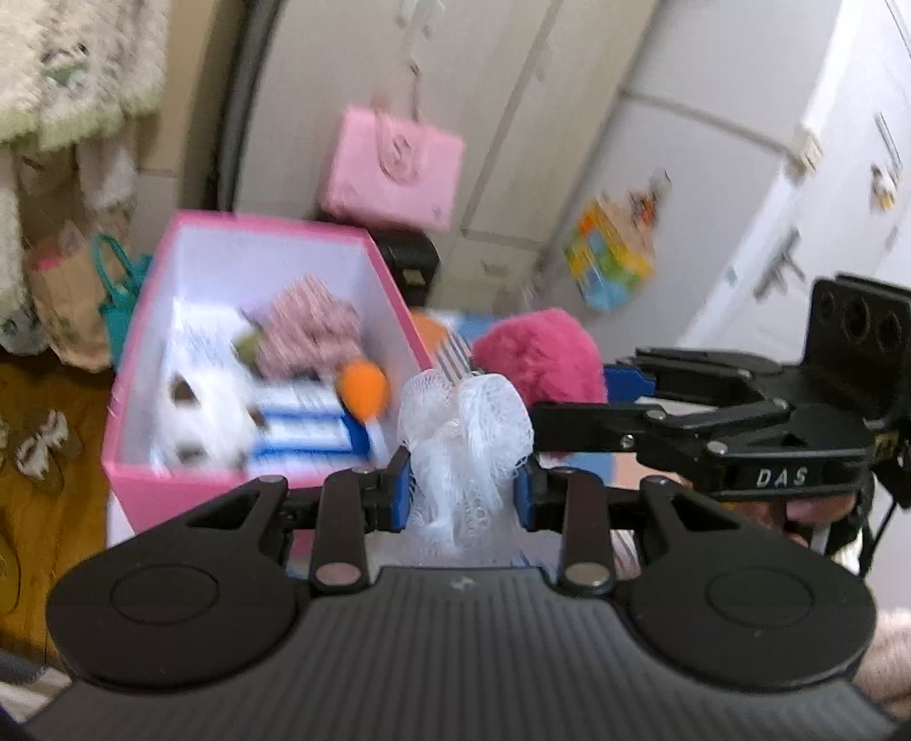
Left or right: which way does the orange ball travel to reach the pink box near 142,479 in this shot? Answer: left
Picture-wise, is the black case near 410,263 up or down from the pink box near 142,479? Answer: up
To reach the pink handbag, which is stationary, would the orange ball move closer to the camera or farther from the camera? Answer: farther
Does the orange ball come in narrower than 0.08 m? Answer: yes
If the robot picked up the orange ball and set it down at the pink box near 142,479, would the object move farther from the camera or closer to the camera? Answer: closer
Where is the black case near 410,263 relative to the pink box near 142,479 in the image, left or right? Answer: right
